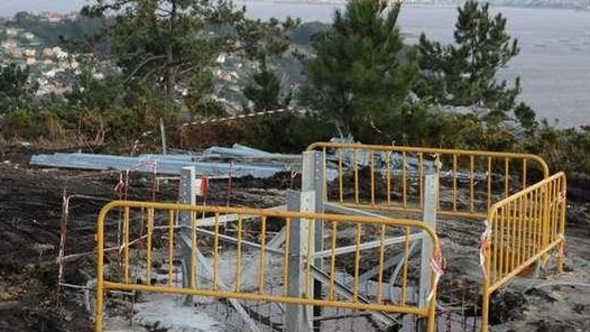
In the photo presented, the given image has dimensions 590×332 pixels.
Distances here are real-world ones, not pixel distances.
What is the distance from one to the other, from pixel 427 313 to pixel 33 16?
64.6 m

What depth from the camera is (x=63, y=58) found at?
35.7m

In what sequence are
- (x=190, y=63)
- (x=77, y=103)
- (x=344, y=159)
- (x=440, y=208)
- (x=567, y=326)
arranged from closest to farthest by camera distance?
(x=567, y=326), (x=440, y=208), (x=344, y=159), (x=77, y=103), (x=190, y=63)

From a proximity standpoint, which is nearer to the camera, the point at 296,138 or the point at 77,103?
the point at 296,138

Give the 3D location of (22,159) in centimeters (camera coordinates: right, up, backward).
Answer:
(-525, 12, -1725)

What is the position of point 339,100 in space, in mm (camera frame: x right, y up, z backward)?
(871, 1292, -17662)

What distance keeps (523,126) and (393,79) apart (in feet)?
27.0

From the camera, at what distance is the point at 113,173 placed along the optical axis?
52.0 feet

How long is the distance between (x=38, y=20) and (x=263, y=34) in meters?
35.9

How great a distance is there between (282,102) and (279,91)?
306 millimetres

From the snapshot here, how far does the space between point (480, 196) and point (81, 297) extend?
7.80 meters

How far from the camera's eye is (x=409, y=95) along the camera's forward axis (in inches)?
730

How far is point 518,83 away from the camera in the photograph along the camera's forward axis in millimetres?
32596

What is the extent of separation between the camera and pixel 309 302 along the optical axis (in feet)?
23.9

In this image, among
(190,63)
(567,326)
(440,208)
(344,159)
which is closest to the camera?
(567,326)

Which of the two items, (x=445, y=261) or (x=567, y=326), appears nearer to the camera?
(x=567, y=326)

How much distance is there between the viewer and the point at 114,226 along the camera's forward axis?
39.3 ft

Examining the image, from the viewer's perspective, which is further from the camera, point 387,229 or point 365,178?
point 365,178

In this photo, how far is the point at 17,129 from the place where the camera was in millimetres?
20658

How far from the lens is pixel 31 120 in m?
21.0

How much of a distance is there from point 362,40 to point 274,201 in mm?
4968

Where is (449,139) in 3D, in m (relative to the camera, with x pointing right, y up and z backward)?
(3.17, 0.54, -18.53)

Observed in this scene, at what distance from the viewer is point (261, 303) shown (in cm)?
945
